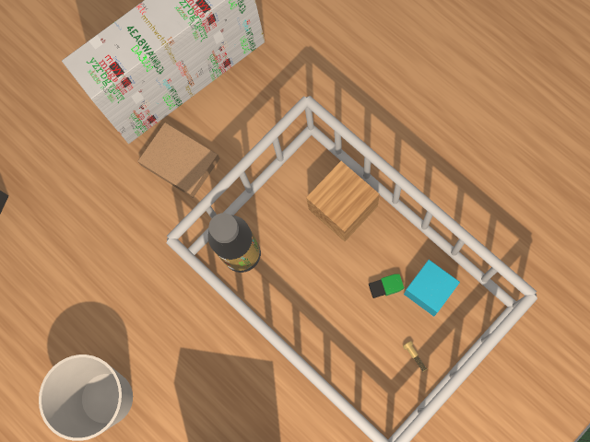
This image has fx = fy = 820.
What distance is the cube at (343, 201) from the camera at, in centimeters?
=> 94.7 cm
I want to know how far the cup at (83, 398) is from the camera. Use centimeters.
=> 97.2 cm
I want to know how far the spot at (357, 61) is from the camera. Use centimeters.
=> 104.9 cm
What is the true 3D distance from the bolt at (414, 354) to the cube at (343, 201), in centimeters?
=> 19.8 cm
